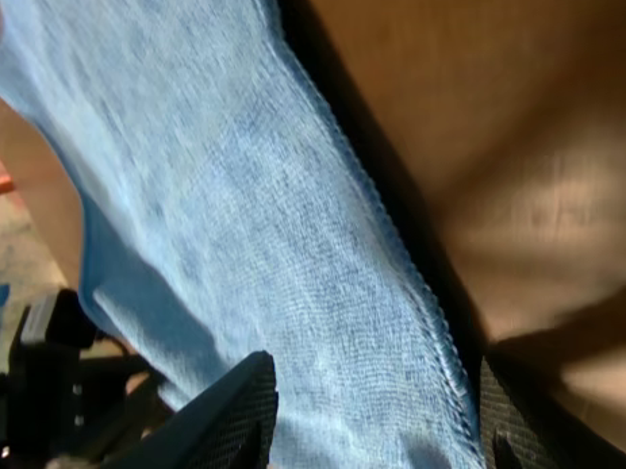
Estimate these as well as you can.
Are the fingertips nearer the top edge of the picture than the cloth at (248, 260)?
No.

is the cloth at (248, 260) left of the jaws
yes

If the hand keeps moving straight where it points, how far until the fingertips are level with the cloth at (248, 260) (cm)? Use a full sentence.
Along where the gripper points, the separation between its tips and the cloth at (248, 260) is 5.7 centimeters.

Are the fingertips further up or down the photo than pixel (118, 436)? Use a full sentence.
The fingertips are further up in the photo.

